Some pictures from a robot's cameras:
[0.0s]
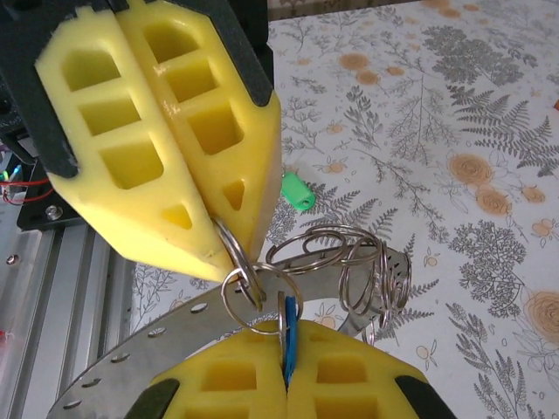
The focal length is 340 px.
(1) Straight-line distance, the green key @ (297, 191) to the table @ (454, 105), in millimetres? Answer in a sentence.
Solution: The estimated distance from the table @ (454, 105) to the green key @ (297, 191) is 223 mm.
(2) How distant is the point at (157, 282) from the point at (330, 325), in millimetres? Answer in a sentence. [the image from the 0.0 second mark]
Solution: A straight line from the point at (330, 325) to the point at (157, 282) would be 141 mm long.
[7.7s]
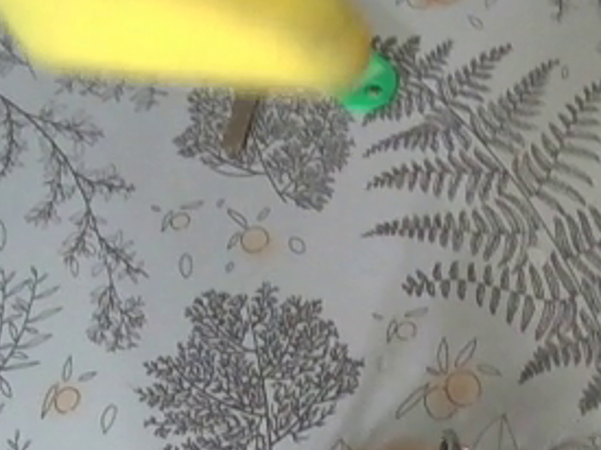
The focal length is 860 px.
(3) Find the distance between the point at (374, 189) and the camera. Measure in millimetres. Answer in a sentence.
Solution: Looking through the camera, the point at (374, 189) is about 279 mm away.
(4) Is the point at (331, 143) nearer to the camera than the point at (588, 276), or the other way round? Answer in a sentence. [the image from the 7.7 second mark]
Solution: Between the point at (588, 276) and the point at (331, 143), the one more in the foreground is the point at (588, 276).
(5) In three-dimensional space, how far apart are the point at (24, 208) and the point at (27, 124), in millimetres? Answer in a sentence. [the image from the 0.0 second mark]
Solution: A string stretched from the point at (24, 208) to the point at (27, 124) would measure 310 mm.
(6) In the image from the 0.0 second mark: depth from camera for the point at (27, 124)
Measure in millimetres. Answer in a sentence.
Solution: The distance between the camera and the point at (27, 124) comes out to 68 mm.
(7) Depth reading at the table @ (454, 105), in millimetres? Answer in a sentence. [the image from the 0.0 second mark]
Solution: The distance between the lens and the table @ (454, 105) is 389 mm.
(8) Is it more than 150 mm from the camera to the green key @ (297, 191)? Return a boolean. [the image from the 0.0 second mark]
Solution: true
